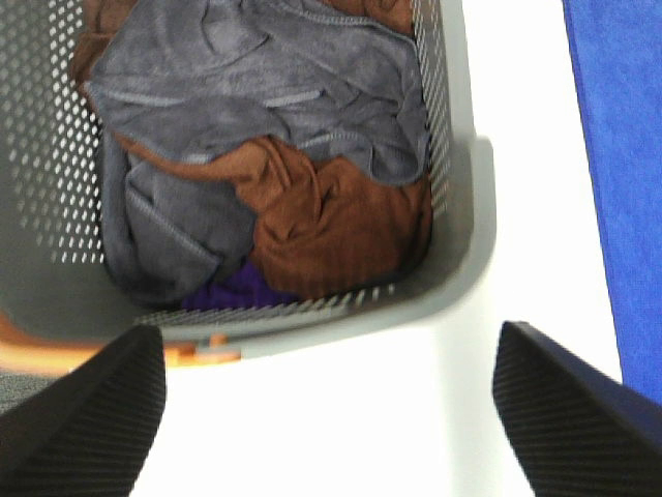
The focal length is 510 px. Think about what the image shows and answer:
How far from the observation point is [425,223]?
0.37 metres

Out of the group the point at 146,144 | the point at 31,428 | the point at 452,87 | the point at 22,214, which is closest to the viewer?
the point at 31,428

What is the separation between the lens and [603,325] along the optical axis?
1.274 feet

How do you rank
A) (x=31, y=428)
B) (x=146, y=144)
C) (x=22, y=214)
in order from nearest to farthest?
(x=31, y=428) → (x=22, y=214) → (x=146, y=144)

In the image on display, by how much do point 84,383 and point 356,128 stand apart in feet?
1.04

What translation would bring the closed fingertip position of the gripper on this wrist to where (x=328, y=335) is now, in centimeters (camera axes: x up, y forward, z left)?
(-1.6, 10.1, 0.0)

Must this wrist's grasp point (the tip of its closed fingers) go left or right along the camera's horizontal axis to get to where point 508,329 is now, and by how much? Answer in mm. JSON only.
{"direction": "right", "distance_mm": 40}

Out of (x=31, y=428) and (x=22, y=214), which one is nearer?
(x=31, y=428)

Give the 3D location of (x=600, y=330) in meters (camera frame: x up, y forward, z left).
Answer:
(-0.079, 0.388, -0.204)

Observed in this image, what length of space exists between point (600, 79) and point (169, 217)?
34.6cm

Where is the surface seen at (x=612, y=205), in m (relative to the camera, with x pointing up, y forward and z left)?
(0.016, 0.395, -0.217)

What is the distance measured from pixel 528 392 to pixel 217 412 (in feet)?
1.17

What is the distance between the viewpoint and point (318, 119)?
388 mm

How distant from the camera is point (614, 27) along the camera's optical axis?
40.6cm

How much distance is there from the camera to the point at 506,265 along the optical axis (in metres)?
0.40

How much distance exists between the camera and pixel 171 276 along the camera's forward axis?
367mm

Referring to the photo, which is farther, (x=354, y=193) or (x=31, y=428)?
(x=354, y=193)

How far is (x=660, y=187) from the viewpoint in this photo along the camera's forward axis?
1.286 feet

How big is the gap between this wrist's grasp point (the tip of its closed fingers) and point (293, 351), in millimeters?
107

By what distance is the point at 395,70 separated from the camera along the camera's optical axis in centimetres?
38.3

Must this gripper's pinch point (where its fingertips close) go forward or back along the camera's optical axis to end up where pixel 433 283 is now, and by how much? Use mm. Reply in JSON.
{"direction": "forward", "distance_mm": 112}

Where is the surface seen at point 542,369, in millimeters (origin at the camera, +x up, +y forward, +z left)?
(-27, 99, -41)

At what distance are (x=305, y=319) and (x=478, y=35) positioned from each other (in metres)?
0.29

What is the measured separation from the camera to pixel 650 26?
1.320 ft

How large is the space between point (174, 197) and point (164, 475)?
0.23 metres

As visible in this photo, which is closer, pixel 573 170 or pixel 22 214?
pixel 22 214

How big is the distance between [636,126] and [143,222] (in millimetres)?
378
